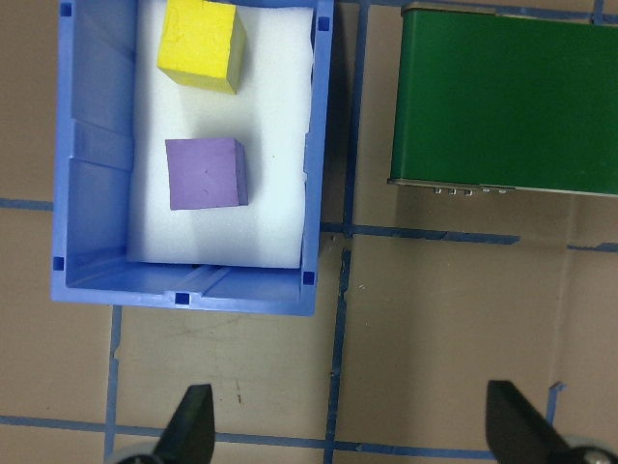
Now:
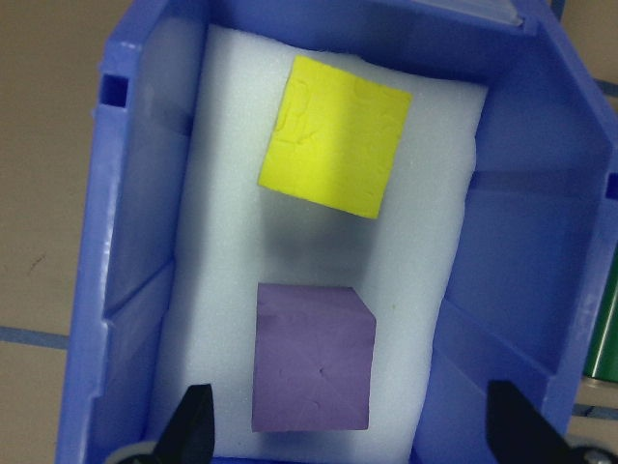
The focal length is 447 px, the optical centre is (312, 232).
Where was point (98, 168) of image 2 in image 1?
[62, 47]
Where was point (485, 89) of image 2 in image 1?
[311, 10]
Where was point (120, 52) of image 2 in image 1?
out of view
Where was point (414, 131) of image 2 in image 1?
[270, 42]
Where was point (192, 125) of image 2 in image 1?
[135, 56]
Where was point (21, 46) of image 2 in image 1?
[42, 34]
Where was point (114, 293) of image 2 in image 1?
[79, 109]
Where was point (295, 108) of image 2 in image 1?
[172, 22]
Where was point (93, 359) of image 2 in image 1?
[67, 142]
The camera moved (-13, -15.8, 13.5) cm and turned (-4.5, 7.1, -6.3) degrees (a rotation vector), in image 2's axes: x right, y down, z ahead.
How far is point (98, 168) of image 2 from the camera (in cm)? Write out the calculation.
In image 1: (62, 47)
Lens distortion: small
Without the rotation = (62, 47) rotated by (4.5, -7.1, 6.3) degrees = (-2, -46)
Disparity in y = -46 − 168 = -214 px
Pixels from centre = -46 − 232 = -278 px
Depth = (focal length × move down − pixels from centre × move ahead) ÷ disparity = (447 × (-15.8) − (-278) × 13.5) ÷ (-214) = (-7062.6 − (-3753)) ÷ (-214) = -3309.6 ÷ (-214) = 15.5 cm
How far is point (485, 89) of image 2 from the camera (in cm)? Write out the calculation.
In image 1: (311, 10)
Lens distortion: small
Without the rotation = (311, 10) rotated by (4.5, -7.1, 6.3) degrees = (282, -39)
Disparity in x = 282 − 485 = -203 px
Pixels from centre = 282 − 312 = -30 px
Depth = (focal length × move right − pixels from centre × move ahead) ÷ disparity = (447 × (-13) − (-30) × 13.5) ÷ (-203) = (-5811 − (-405)) ÷ (-203) = -5406 ÷ (-203) = 26.6 cm
